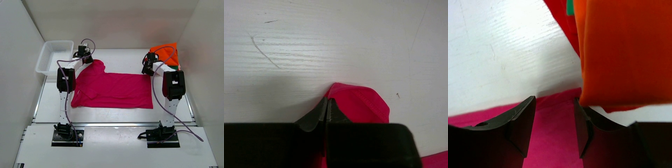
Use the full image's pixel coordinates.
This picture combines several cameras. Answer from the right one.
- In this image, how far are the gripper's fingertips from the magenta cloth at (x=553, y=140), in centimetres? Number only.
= 6.5
